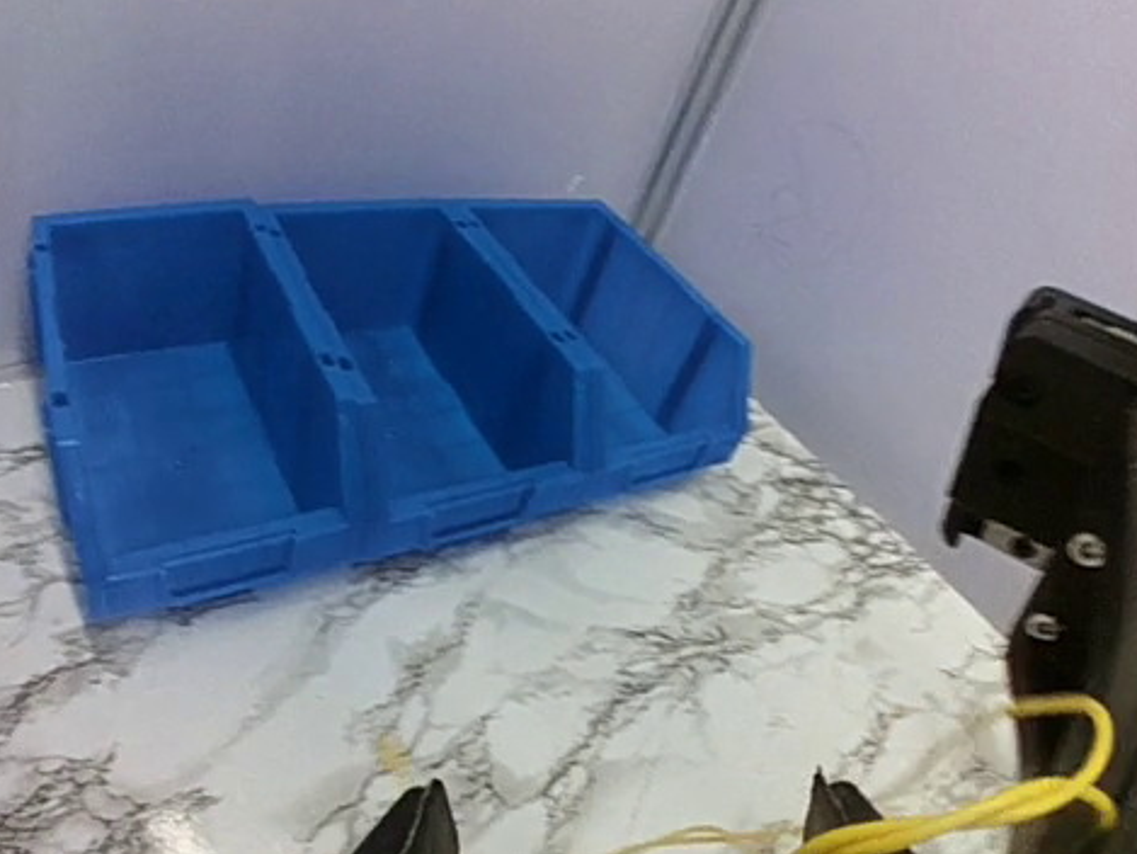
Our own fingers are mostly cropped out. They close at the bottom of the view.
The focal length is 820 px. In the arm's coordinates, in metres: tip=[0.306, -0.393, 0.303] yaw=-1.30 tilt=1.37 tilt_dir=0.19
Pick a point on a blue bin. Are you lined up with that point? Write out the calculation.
Blue bin: pixel (296, 389)
Spot straight below the gripper: below the picture
Error right in the picture ~ -0.114 m
Error up in the picture ~ 0.310 m
Picture right, in the arm's axes = (cos(yaw), sin(yaw)) = (cos(-1.30), sin(-1.30)) = (0.267, -0.964)
Picture up, in the arm's axes = (-sin(yaw), cos(yaw)) = (0.964, 0.267)
Move = error right * picture right + error up * picture up = -0.114 * (0.267, -0.964) + 0.310 * (0.964, 0.267) = (0.268, 0.193) m
Goal = tip + move = (0.306, -0.393) + (0.268, 0.193) = (0.574, -0.200) m
Length of the move = sqrt(0.268**2 + 0.193**2) = 0.330 m
Lined up (within 0.02 m)? 0.330 >= 0.02, so no
